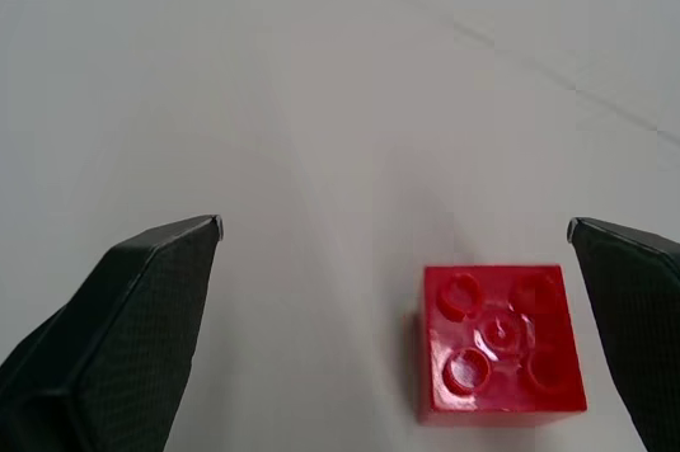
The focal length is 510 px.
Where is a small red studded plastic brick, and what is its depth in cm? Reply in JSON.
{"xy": [502, 344], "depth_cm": 10.8}
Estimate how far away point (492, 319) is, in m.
0.111
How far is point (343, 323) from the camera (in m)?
0.139
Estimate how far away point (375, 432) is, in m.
0.125
